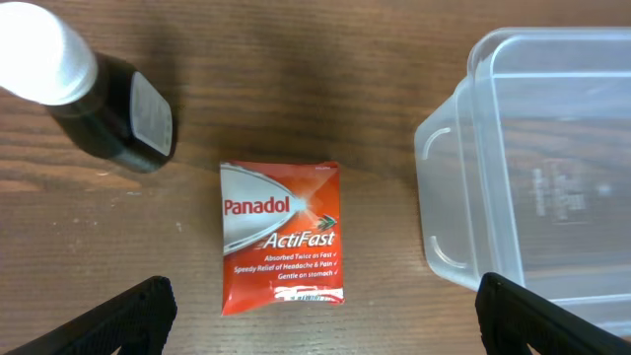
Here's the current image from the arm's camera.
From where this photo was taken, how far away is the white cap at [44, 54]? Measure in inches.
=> From the lens, the white cap at [44, 54] is about 4.1 inches away.
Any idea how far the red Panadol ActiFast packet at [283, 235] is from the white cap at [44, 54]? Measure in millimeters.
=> The vector from the red Panadol ActiFast packet at [283, 235] to the white cap at [44, 54] has a length of 125 millimeters.
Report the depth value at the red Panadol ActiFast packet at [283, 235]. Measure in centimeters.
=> From the lens, the red Panadol ActiFast packet at [283, 235] is about 17.7 centimeters away.
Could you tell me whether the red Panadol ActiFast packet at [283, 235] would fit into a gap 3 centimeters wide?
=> no
